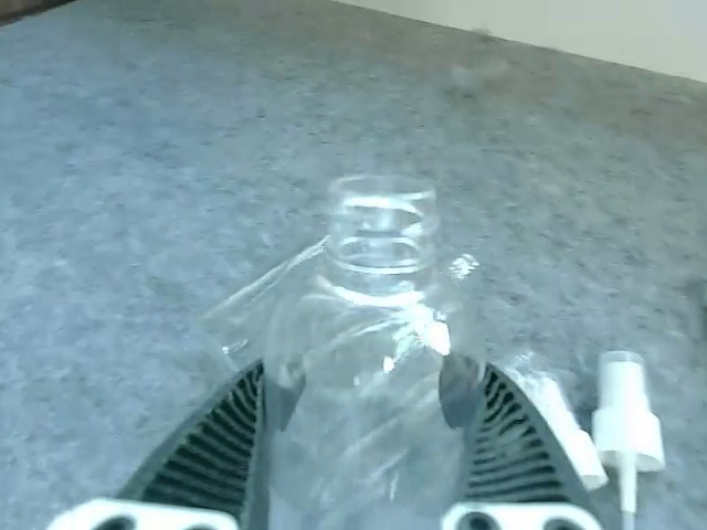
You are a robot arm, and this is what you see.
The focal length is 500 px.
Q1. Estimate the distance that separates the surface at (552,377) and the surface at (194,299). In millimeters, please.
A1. about 176 millimetres

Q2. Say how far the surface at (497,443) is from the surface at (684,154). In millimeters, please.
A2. about 301 millimetres

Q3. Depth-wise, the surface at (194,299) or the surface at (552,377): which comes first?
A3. the surface at (552,377)

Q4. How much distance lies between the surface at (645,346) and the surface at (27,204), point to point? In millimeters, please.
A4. about 364 millimetres

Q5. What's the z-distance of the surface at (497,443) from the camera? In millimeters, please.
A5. about 99 millimetres

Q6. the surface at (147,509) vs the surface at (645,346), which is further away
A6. the surface at (645,346)

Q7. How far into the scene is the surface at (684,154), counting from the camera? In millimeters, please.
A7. about 318 millimetres

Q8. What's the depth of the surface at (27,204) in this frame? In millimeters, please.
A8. about 321 millimetres

